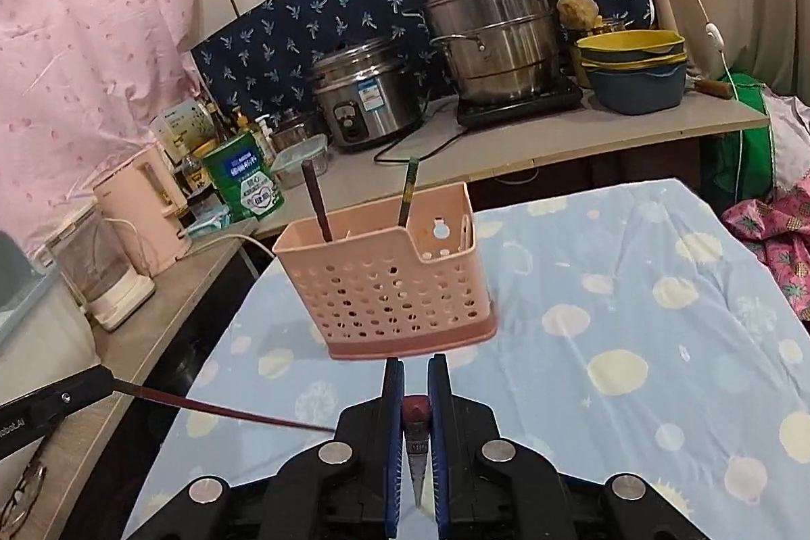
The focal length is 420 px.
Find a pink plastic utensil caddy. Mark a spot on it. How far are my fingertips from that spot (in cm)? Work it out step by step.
Where the fingertips would meet: at (420, 382), depth ≈ 12.9 cm
Pink plastic utensil caddy: at (386, 290), depth ≈ 38.1 cm
Ahead = object depth - fingertip depth = 38.1 - 12.9 = 25.2 cm
Right of the fingertips ≈ -2.9 cm
Down from the fingertips ≈ -1.5 cm
Total distance = √(ahead² + right² + down²) = √(25.2² + (-2.9)² + (-1.5)²) = 25.4 cm
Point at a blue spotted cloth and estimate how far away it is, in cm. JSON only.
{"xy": [254, 64], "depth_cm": 117.7}
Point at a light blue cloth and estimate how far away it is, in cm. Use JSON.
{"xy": [645, 348], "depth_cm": 32.5}
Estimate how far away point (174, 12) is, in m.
0.998
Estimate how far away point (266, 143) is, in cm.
115.8
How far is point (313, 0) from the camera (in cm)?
103.1
